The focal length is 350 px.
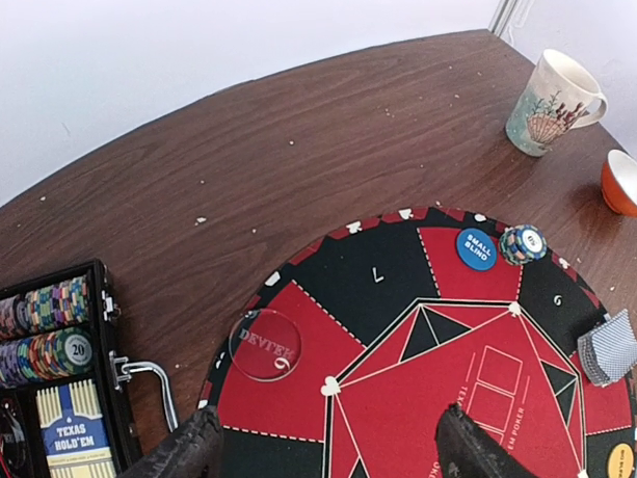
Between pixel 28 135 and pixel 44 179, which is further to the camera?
pixel 44 179

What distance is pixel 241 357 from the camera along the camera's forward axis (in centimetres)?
26.8

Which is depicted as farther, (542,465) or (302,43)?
(302,43)

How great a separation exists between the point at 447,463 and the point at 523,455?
26.2 centimetres

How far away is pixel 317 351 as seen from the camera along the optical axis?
280 mm

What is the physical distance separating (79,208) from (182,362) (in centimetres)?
21.3

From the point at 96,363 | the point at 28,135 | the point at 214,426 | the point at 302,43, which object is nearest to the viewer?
the point at 214,426

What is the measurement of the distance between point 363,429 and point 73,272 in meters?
0.283

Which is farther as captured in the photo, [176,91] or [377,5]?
[377,5]

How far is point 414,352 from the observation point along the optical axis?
287 millimetres

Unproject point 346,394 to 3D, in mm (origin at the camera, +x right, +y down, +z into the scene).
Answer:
(22, 126, 265)

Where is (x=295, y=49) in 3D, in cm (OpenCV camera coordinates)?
(-3.4, -27.1, 45.1)

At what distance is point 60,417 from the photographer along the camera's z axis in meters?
0.205

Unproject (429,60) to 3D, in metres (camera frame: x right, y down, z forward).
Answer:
(0.187, -0.304, 0.524)

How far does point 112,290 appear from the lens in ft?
0.938

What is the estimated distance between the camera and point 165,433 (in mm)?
234

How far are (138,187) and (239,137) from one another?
0.422 ft

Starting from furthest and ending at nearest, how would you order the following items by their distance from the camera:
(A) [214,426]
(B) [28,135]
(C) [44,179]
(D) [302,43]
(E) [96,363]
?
(D) [302,43] → (C) [44,179] → (B) [28,135] → (E) [96,363] → (A) [214,426]

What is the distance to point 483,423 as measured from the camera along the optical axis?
25.7 cm

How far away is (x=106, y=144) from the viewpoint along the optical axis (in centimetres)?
37.2

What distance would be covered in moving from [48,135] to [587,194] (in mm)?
733

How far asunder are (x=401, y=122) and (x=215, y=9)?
272 millimetres

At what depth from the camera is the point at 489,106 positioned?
1.576 feet
